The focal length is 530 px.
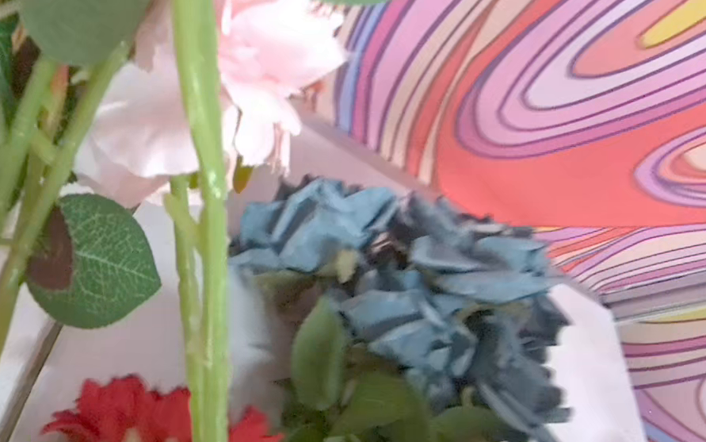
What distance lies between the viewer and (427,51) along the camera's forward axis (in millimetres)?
420

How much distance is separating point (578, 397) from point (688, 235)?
22.7 centimetres

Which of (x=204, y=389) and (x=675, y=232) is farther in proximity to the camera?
(x=675, y=232)

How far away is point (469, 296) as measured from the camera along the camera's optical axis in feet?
0.919

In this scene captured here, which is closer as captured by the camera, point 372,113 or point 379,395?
point 379,395

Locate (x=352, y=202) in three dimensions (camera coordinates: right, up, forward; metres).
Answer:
(-0.003, 0.008, 0.275)

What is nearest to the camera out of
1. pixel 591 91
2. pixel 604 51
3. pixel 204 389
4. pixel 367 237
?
pixel 204 389

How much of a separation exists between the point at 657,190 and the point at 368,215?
442 millimetres

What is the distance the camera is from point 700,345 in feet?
2.618

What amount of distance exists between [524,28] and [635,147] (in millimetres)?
202

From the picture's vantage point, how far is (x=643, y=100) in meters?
0.505

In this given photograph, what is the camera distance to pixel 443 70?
43.9 cm

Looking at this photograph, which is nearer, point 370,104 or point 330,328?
point 330,328

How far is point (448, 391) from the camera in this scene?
0.280 m

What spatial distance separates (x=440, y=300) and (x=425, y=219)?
0.040 metres

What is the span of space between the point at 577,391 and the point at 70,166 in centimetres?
61.5

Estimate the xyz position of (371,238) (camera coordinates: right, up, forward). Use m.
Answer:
(0.006, -0.009, 0.280)

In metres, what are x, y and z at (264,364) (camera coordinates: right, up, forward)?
(-0.050, -0.075, 0.292)

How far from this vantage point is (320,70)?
132 millimetres

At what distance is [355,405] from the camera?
0.817ft

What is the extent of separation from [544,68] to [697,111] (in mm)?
152

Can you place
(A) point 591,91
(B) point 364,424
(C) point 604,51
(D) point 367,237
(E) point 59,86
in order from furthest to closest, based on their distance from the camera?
(A) point 591,91 > (C) point 604,51 > (D) point 367,237 > (B) point 364,424 > (E) point 59,86

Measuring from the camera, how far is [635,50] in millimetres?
456
